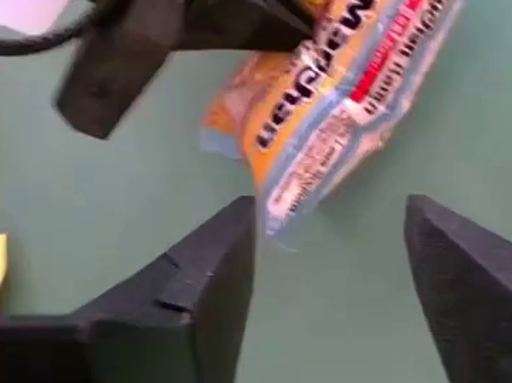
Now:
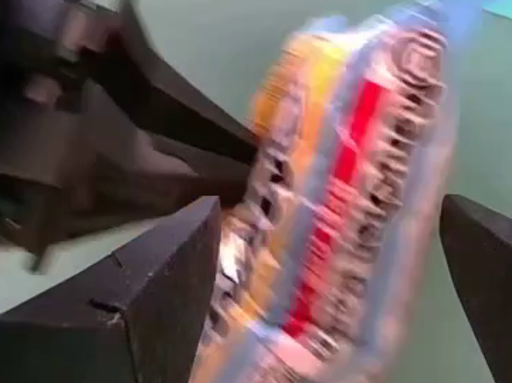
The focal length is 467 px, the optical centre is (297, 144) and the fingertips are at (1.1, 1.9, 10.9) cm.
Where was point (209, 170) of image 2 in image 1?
[278, 12]
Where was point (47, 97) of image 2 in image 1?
out of view
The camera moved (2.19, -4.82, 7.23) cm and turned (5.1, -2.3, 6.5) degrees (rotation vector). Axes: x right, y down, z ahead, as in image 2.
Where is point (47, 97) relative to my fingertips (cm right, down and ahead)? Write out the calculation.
Same point in image 1: out of view, so can't triangulate
Depth by eye ~ 12.3 cm
Right of the camera = (x - centre x) * depth / focal length = (47 - 297) * 12.3 / 467 = -6.6 cm
Down from the camera = (y - centre y) * depth / focal length = (97 - 144) * 12.3 / 467 = -1.2 cm
From the fingertips = (right, down, depth) - fingertips = (-6.6, -1.2, 12.3) - (1.1, 1.9, 10.9) = (-7.7, -3.1, 1.4) cm
Between the fingers? no
